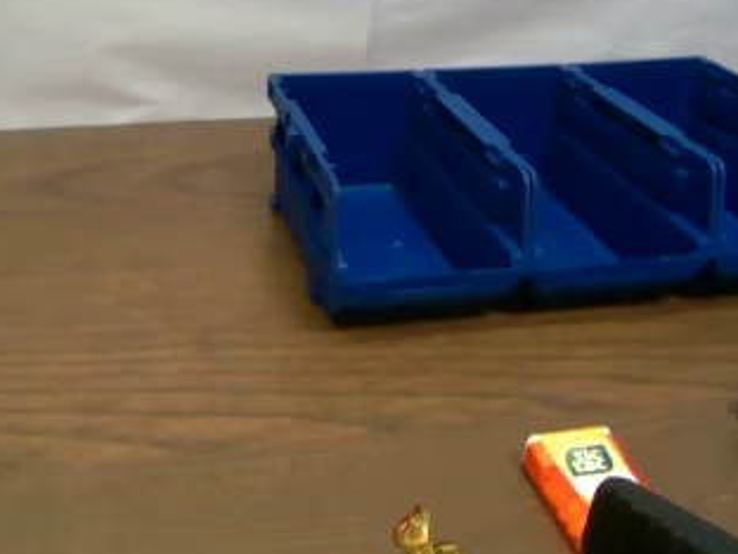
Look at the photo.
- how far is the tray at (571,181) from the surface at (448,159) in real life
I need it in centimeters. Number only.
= 10.6
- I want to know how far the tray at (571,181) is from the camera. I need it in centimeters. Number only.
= 51.9
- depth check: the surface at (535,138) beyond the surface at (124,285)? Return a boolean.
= True
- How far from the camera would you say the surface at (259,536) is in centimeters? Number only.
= 28.9
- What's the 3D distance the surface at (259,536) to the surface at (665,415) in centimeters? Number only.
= 19.5
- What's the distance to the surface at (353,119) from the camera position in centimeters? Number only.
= 49.5
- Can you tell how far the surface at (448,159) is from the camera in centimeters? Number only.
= 45.0
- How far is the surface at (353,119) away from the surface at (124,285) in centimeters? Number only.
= 18.4
